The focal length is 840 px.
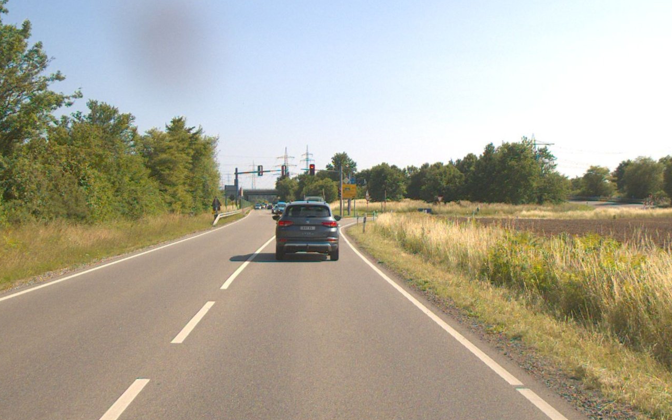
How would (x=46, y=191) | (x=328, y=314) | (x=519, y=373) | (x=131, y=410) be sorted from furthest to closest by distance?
(x=46, y=191) > (x=328, y=314) > (x=519, y=373) > (x=131, y=410)

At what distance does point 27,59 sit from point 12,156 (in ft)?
11.3

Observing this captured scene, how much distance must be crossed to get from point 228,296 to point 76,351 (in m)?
5.41

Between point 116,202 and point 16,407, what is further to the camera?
point 116,202

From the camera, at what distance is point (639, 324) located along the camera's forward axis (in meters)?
10.7

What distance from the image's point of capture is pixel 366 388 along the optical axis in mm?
7131

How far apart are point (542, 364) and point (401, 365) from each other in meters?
1.40

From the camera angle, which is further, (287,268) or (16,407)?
(287,268)

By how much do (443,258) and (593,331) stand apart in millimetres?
13737

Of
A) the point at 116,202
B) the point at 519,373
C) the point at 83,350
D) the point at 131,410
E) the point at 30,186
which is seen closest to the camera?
the point at 131,410

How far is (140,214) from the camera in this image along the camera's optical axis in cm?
4296

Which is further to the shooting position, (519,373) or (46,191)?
(46,191)

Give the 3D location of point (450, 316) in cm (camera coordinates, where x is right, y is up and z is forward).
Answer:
(158, -142, 1177)

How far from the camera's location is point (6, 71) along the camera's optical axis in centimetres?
2715

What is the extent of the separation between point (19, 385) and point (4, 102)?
21.8m

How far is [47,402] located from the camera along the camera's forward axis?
6.45 metres

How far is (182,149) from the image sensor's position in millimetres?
61157

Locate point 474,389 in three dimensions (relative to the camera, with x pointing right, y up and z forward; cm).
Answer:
(117, -144, 713)

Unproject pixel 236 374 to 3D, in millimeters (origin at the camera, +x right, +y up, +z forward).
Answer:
(-909, -1427, 7675)

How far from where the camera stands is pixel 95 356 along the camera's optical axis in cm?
848

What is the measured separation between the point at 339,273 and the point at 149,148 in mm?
43162

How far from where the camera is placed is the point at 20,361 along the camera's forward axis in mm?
8174

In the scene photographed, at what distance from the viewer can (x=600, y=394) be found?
7.04 meters
